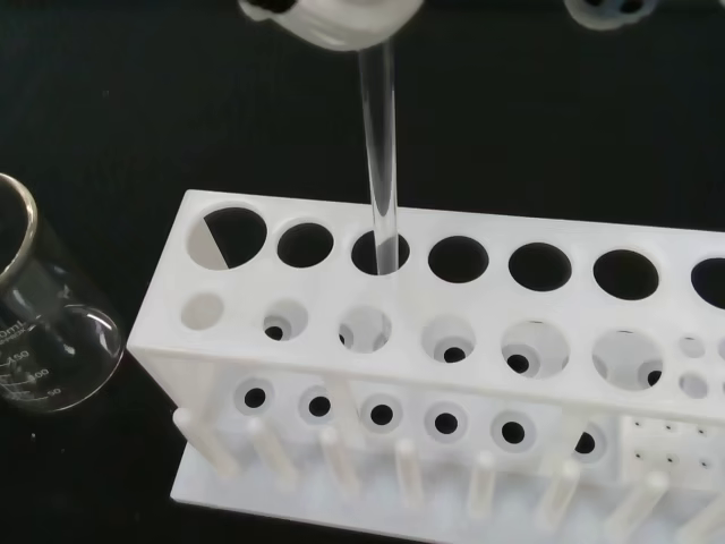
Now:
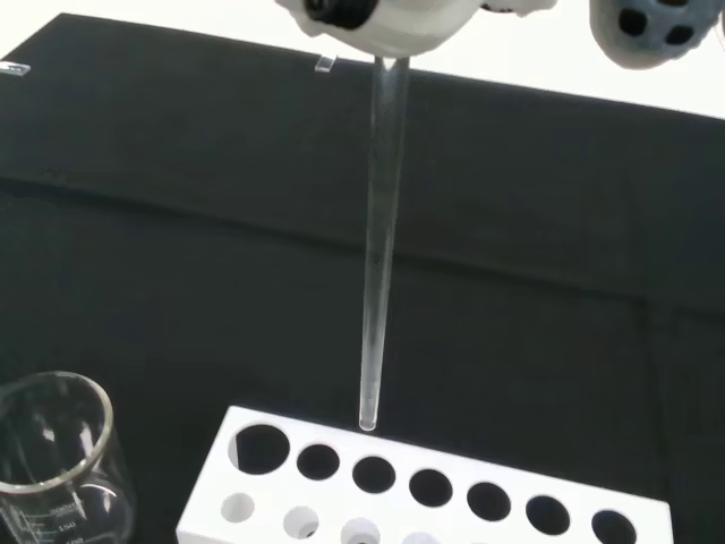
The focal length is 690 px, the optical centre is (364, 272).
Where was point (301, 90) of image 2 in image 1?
out of view
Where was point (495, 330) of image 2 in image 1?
[552, 72]
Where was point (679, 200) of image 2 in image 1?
out of view
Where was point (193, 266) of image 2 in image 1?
[165, 51]
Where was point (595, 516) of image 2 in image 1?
[696, 268]
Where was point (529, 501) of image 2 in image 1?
[599, 260]
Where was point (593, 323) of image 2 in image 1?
[683, 44]
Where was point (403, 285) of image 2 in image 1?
[428, 34]
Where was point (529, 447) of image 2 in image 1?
[603, 207]
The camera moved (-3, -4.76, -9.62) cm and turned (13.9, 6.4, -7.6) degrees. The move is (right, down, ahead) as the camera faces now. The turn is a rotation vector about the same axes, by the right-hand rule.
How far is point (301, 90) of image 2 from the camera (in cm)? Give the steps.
Match in image 1: out of view, so can't triangulate
Depth ≈ 77.2 cm
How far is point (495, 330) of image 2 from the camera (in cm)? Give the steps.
Match in image 1: (552, 72)
Lens distortion: small
Without the rotation = (552, 72) rotated by (-13.9, -6.4, 7.6) degrees = (479, 267)
Shift in y = 267 - 330 = -63 px
Pixels from centre = 267 - 272 = -5 px
Depth = (focal length * move down - pixels from centre * move ahead) / shift = (690 * (-4.76) - (-5) * (-9.62)) / (-63) = (-3284.4 - 48.1) / (-63) = -3332.5 / (-63) = 52.9 cm
